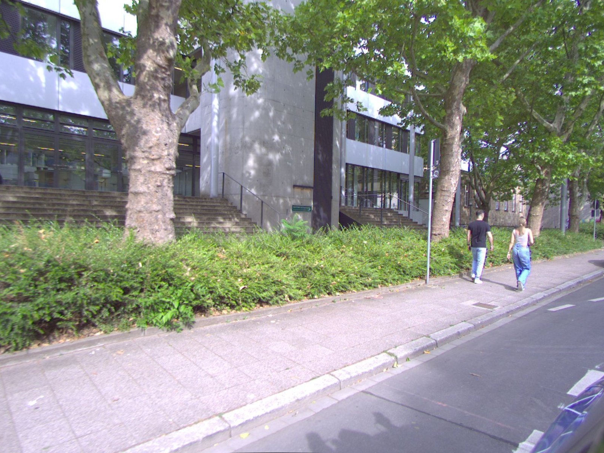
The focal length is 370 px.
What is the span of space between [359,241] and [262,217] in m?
7.12

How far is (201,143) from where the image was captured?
17001 mm

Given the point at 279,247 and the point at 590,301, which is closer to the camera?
the point at 279,247

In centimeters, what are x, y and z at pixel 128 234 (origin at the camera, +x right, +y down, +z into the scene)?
(-235, 11, 493)

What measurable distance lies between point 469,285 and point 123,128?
758 cm

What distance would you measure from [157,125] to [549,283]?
9.76 metres

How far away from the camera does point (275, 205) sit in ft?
53.0

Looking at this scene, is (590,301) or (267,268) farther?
(590,301)

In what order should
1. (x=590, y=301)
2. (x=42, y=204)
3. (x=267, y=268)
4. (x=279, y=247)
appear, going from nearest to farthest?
(x=267, y=268)
(x=279, y=247)
(x=590, y=301)
(x=42, y=204)

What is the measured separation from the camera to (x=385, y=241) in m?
9.75

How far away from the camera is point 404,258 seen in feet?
28.8

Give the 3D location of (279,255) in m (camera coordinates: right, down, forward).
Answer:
(-0.44, 0.53, 7.18)

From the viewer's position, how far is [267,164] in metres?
15.8

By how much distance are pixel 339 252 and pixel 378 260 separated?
1.11m

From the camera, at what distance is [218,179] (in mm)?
15956

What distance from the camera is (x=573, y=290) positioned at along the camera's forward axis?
373 inches

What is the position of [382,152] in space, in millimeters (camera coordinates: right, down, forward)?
(6344, -5670, 30168)

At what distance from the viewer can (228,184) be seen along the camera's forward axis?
1562 cm

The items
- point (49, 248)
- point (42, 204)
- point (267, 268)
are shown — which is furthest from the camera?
point (42, 204)

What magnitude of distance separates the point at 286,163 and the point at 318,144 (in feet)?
7.75

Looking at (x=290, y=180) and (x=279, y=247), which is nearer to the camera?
(x=279, y=247)

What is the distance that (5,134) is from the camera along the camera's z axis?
21339mm

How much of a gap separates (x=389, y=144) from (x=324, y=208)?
1530 cm
